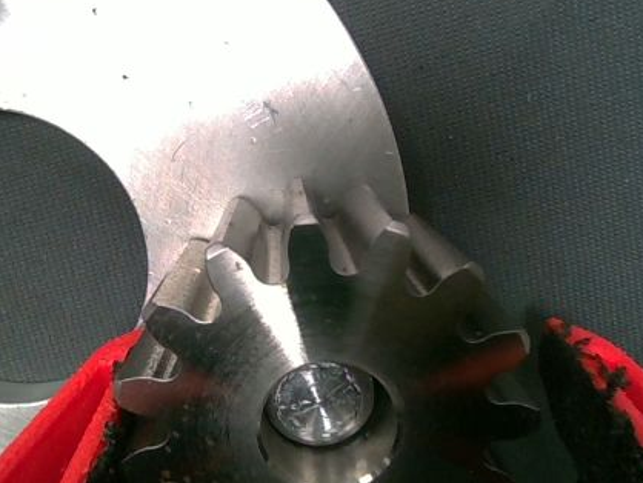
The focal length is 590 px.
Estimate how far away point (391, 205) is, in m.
0.098
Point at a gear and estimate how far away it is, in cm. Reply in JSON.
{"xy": [374, 303], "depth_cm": 6.9}
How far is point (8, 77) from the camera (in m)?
0.092
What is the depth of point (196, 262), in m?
0.083
